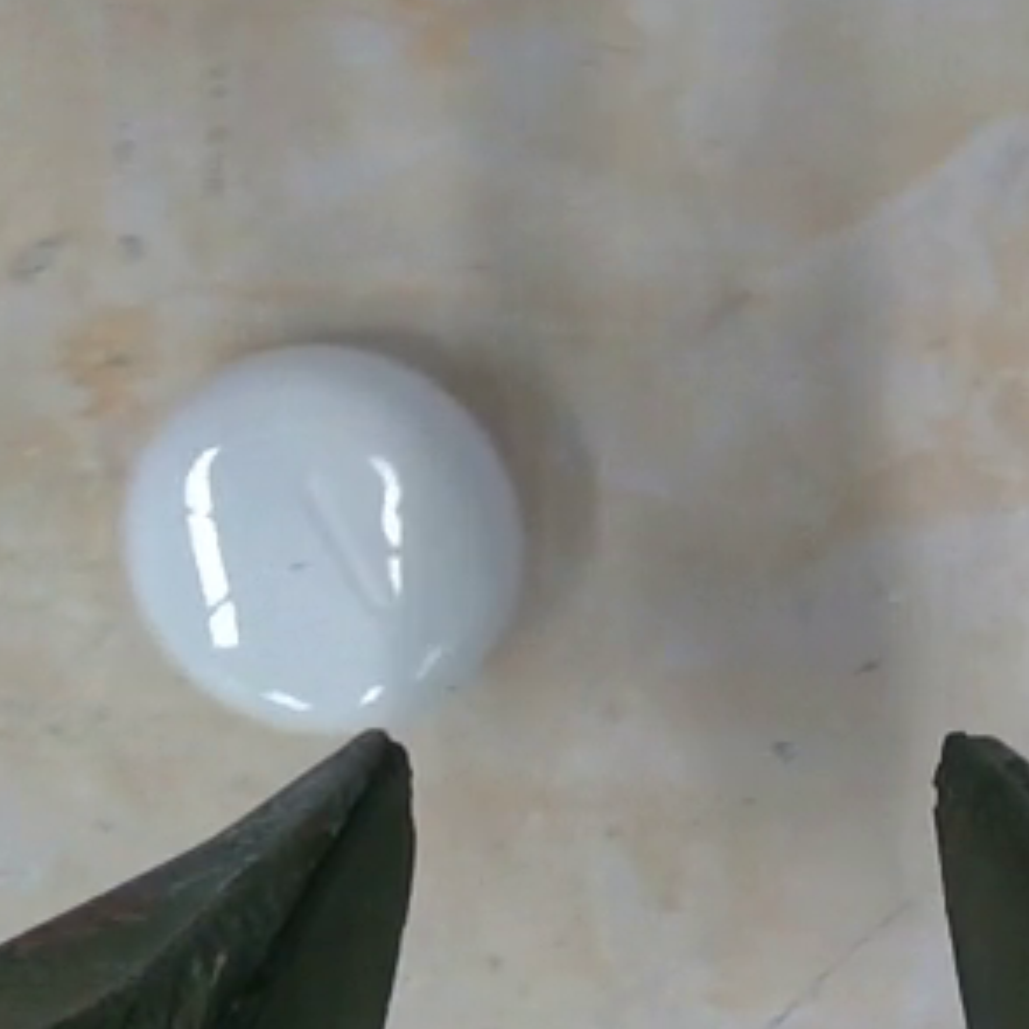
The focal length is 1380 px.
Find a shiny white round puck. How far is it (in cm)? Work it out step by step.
Pixel: (327, 537)
Edges: (202, 388), (442, 689)
Apparent span = sqrt((442 - 202)^2 + (689 - 388)^2) = 385 px
Real span ≈ 5.0 cm
Depth = focal length * real span / apparent span = 1380 * 5.0 / 385 = 17.9 cm
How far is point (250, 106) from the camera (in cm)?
16.9
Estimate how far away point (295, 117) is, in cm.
17.0
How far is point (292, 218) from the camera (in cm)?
17.3
